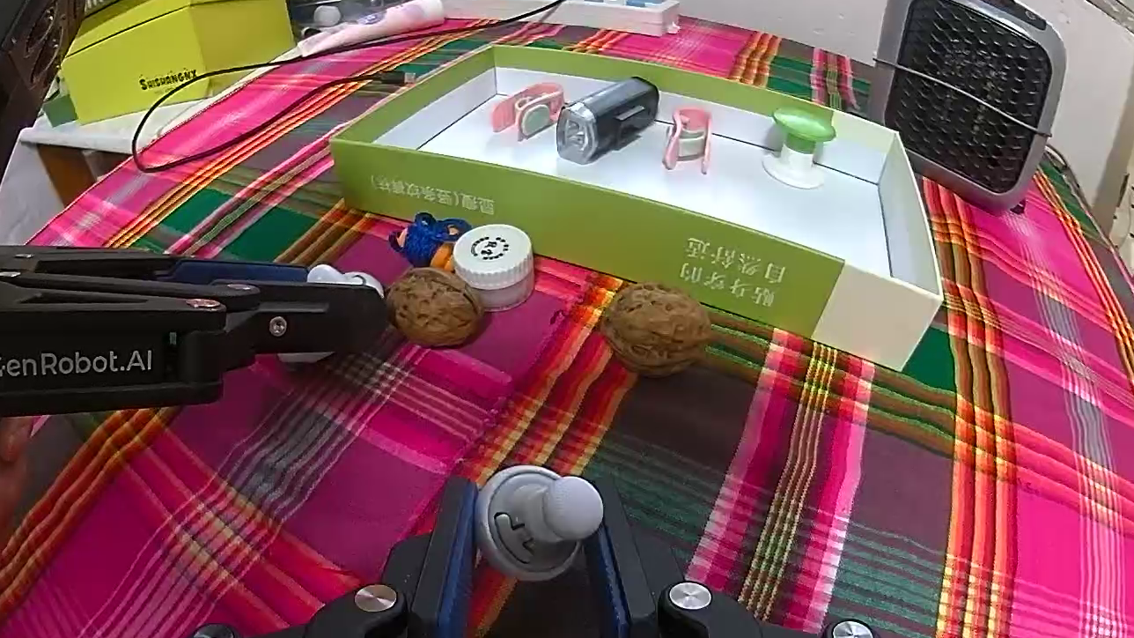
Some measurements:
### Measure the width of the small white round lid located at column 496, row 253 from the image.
2.6 cm

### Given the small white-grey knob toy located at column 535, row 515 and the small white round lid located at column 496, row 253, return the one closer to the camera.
The small white-grey knob toy

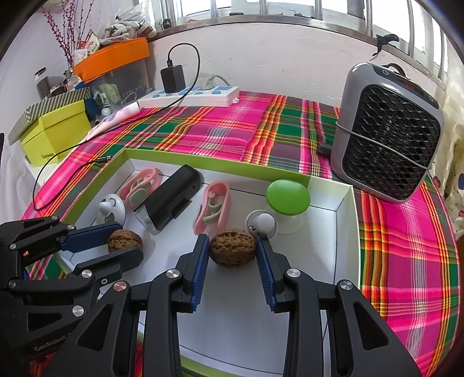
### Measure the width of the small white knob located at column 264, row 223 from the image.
1.5 cm

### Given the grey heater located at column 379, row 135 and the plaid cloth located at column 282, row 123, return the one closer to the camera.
The grey heater

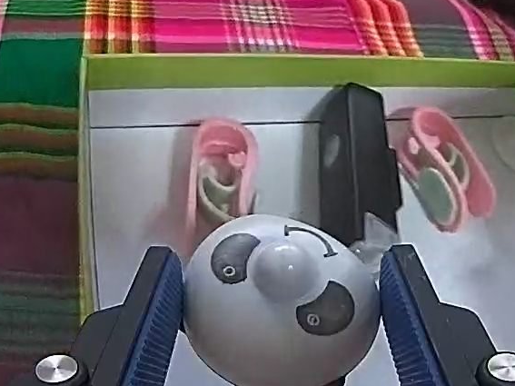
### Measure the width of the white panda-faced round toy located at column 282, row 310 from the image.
4.3 cm

